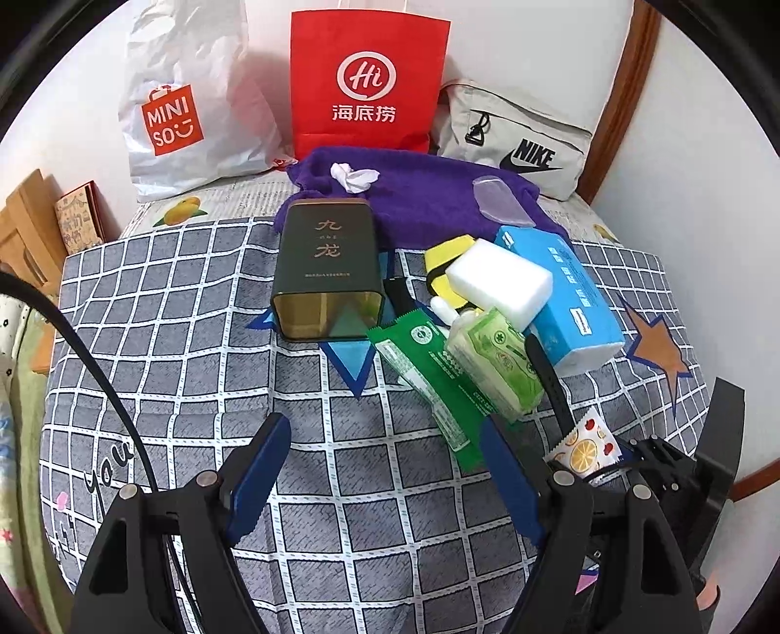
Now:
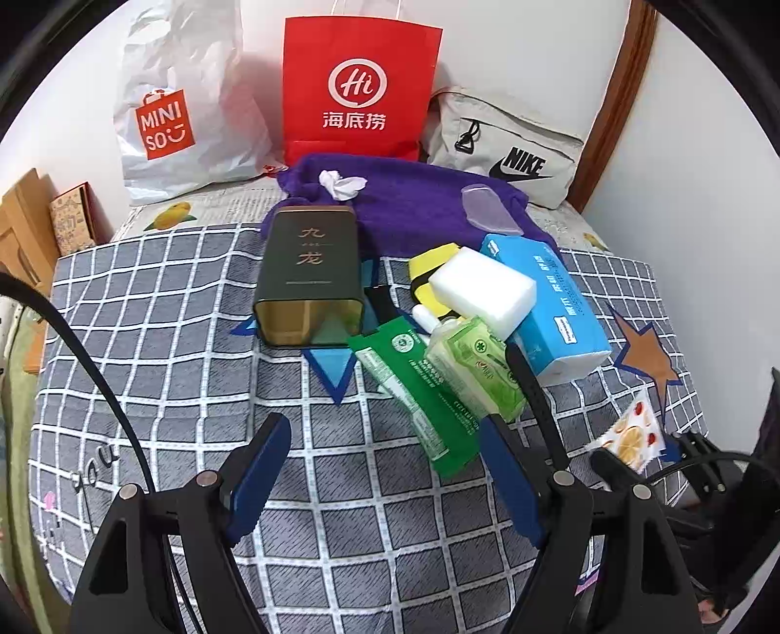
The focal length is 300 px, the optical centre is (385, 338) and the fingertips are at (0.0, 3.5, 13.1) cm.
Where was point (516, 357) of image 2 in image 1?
[535, 348]
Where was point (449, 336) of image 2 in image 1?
[469, 328]
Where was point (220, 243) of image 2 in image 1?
[233, 237]
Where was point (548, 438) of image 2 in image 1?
[564, 428]
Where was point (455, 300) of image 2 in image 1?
[471, 291]
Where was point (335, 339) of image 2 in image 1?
[353, 331]
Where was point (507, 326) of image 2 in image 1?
[524, 318]
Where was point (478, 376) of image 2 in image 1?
[498, 367]
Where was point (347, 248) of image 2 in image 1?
[364, 241]
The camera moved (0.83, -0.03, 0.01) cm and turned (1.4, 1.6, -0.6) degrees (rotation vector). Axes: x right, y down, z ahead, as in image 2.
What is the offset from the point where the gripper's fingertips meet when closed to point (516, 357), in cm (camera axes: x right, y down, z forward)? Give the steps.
In image 1: (535, 348)
Lens distortion: small
Without the rotation = (535, 348) rotated by (-1.4, -1.6, 0.6) degrees = (525, 357)
Shift in x = 525 - 516 = 9 px, too small to triangulate
Depth by eye: about 19.3 cm
Right of the camera: about 9.1 cm
Down from the camera: about 1.3 cm
Offset = (right, down, depth) - fingertips = (9.1, 1.3, 19.3) - (0.0, 3.5, 13.1) = (9.1, -2.2, 6.2) cm
If I closed now, would that point be between the fingertips? no
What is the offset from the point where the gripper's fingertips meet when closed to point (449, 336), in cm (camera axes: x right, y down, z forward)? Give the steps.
In image 1: (469, 328)
Lens distortion: too large to triangulate
Depth by eye: about 19.9 cm
Right of the camera = (x - centre x) * depth / focal length = (449 - 385) * 19.9 / 300 = 4.2 cm
Down from the camera = (y - centre y) * depth / focal length = (336 - 338) * 19.9 / 300 = -0.1 cm
Offset = (right, down, depth) - fingertips = (4.2, -0.1, 19.9) - (0.0, 3.5, 13.1) = (4.2, -3.6, 6.8) cm
If I closed now, would that point be between the fingertips? no
